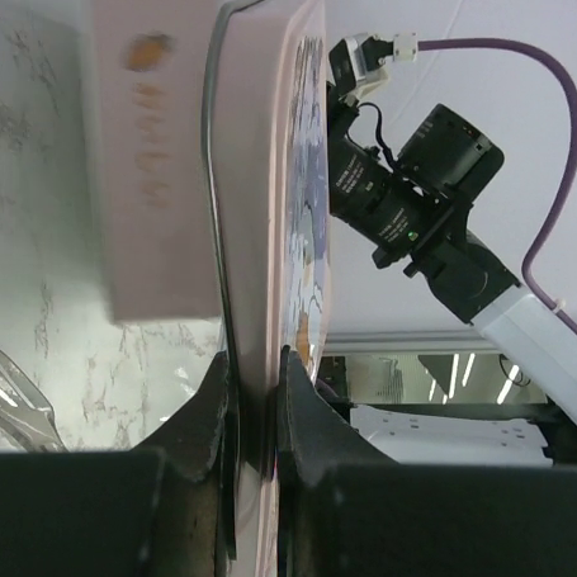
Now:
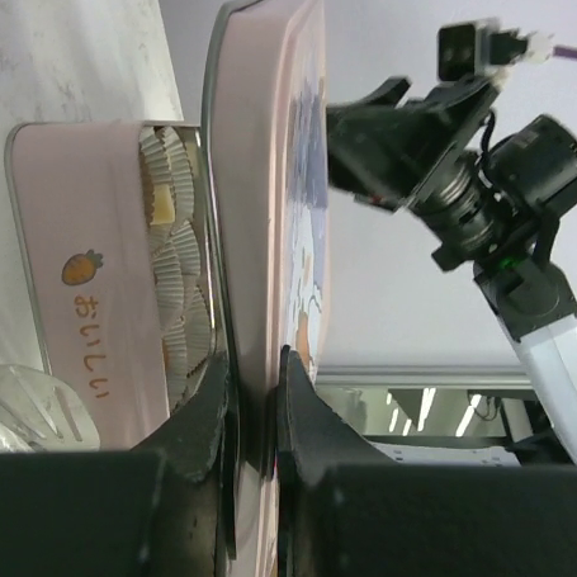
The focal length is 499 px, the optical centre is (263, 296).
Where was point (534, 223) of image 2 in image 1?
moved
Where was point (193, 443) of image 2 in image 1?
on the gripper
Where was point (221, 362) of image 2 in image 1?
on the gripper
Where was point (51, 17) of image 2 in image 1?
out of view
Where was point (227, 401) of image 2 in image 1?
on the gripper
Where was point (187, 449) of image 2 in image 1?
on the gripper
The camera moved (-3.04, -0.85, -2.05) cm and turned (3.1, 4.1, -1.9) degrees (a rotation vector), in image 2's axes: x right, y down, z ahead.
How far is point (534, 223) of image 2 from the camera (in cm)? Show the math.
In image 1: it moved, so can't triangulate
Depth ~ 39.3 cm
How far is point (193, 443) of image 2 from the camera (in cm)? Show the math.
In image 1: it moves with the camera, so can't triangulate
Depth ~ 7.7 cm
